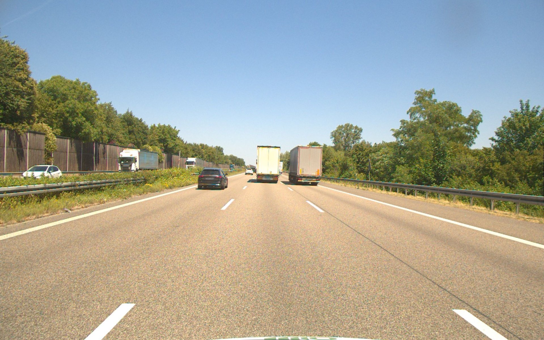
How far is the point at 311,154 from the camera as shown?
47.0 m

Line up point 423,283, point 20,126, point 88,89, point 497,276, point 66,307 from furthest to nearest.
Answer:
1. point 88,89
2. point 20,126
3. point 497,276
4. point 423,283
5. point 66,307

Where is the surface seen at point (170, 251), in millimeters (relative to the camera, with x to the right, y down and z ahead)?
(-1946, 1476, 8450)

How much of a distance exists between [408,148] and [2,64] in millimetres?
45533

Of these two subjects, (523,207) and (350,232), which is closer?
(350,232)

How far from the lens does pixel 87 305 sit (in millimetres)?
5164

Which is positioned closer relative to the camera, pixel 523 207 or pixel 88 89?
pixel 523 207

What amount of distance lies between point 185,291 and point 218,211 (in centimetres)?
1065

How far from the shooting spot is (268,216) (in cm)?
1485

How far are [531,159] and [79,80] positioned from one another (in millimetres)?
66803

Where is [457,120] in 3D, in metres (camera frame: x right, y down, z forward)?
(18.21, -4.50, 46.01)

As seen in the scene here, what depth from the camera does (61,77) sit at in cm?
7000

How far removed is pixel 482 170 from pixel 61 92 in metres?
58.5

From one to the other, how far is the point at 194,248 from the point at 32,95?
173ft

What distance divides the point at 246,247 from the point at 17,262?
3904mm

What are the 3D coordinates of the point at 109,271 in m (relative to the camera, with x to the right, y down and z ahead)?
(-2.48, 1.49, 6.83)

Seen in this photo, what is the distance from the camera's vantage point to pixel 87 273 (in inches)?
262

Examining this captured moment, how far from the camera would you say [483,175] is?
29443 mm

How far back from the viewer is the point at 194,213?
15.5m

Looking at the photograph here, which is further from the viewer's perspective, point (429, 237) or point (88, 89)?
point (88, 89)

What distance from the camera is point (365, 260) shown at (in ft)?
25.8

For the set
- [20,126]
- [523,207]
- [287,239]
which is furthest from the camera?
[20,126]

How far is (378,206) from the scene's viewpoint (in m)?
20.4
